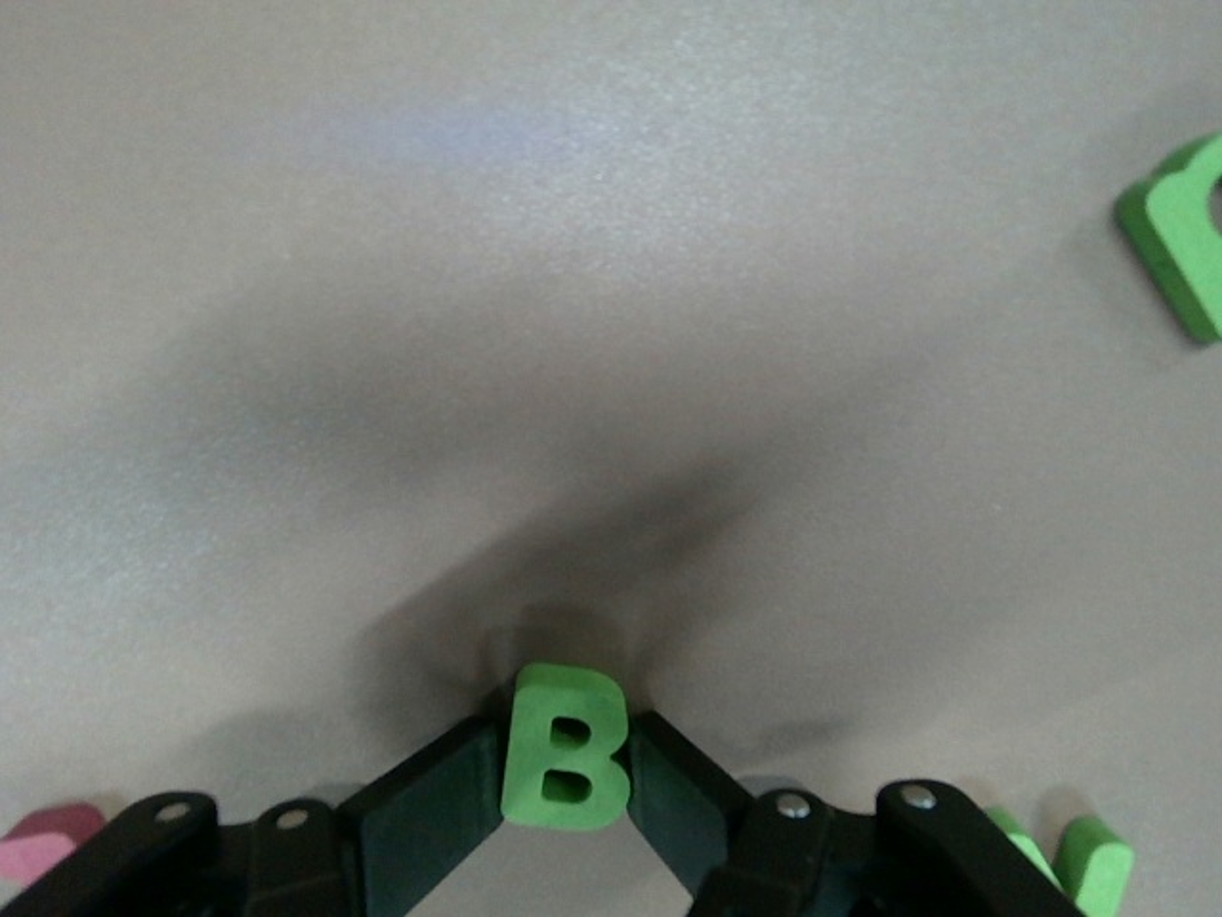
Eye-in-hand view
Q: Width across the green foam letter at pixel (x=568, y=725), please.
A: 0.8 in.
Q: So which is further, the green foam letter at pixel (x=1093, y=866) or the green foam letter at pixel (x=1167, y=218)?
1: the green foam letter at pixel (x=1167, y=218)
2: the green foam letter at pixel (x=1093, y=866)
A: 2
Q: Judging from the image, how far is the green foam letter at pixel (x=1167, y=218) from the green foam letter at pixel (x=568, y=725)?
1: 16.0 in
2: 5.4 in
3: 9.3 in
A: 2
